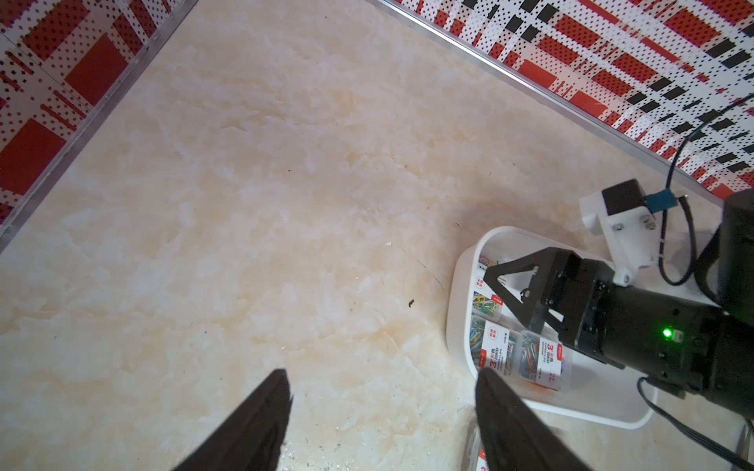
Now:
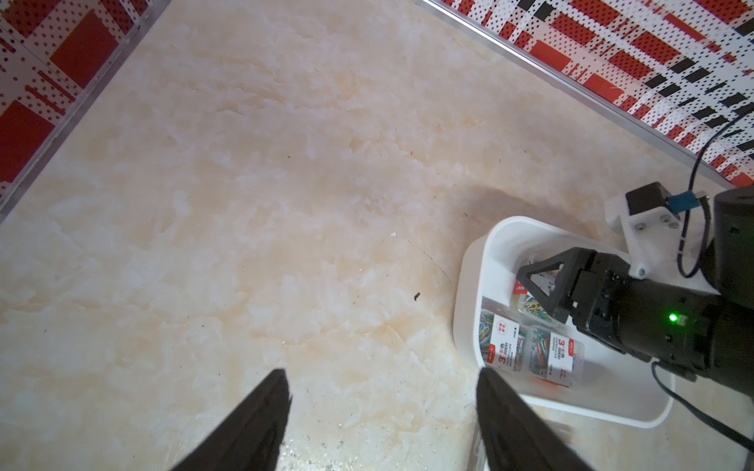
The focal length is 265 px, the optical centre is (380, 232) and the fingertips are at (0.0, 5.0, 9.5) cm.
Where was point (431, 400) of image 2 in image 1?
[425, 403]
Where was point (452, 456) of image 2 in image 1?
[445, 458]
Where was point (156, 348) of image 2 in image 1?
[161, 354]
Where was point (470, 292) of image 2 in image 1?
[461, 299]
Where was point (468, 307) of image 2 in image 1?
[460, 314]
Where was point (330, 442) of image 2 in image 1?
[327, 445]
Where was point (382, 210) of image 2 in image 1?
[378, 221]
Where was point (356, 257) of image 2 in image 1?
[353, 266]
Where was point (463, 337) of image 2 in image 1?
[456, 343]
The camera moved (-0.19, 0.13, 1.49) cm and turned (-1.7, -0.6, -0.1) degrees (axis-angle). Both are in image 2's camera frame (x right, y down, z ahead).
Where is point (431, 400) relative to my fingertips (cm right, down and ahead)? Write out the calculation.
Same point in image 1: (425, 403)
Lens distortion: small
Without the rotation = (425, 403) rotated by (1.7, 0.6, 0.1) degrees = (427, 392)
Parallax in y = 392 - 400 = -8 px, too small to triangulate
Estimated depth ≈ 28.1 cm
Right of the camera ≈ 5.3 cm
Down from the camera ≈ 16.6 cm
Offset = (right, down, depth) - fingertips = (5.3, 16.6, 28.1) - (0.0, 5.0, 9.5) = (5.3, 11.6, 18.6) cm
Between the fingers? no
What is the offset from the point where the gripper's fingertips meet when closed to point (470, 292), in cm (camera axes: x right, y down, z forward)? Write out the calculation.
Same point in image 1: (461, 299)
Lens distortion: small
Without the rotation = (461, 299) rotated by (1.7, 0.6, 0.1) degrees = (463, 291)
Parallax in x = 463 - 470 = -7 px, too small to triangulate
Estimated depth ≈ 26.4 cm
Right of the camera ≈ 8.9 cm
Down from the camera ≈ 5.6 cm
Offset = (right, down, depth) - fingertips = (8.9, 5.6, 26.4) - (0.0, 5.0, 9.5) = (8.9, 0.6, 16.9) cm
Between the fingers? no
